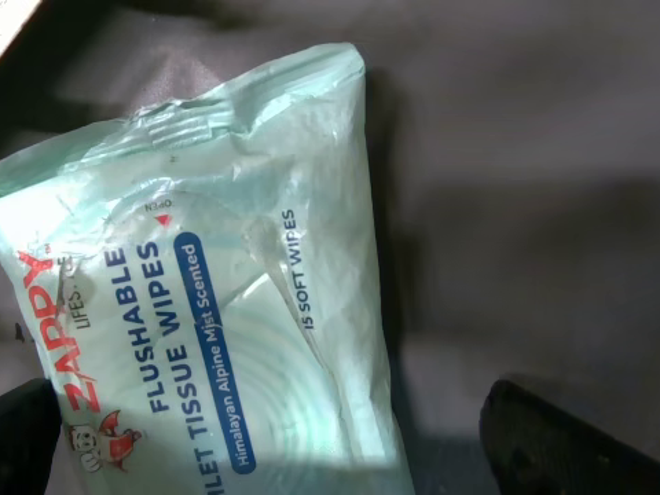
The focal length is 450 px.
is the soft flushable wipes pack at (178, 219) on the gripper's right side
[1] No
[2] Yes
[1] No
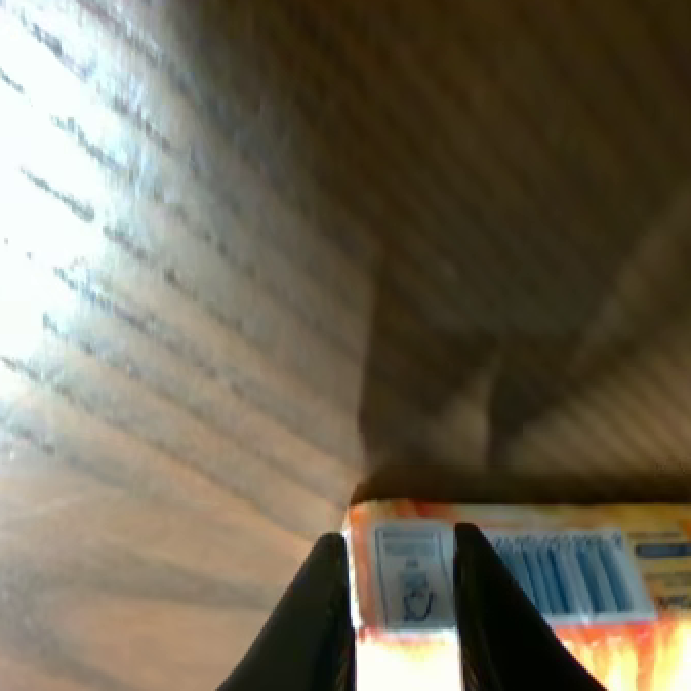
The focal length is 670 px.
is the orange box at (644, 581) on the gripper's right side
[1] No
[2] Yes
[2] Yes
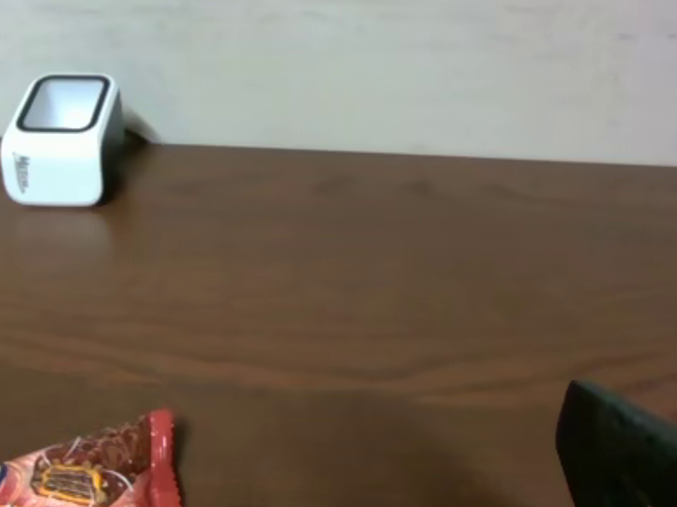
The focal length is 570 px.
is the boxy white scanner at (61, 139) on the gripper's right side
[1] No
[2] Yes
[1] No
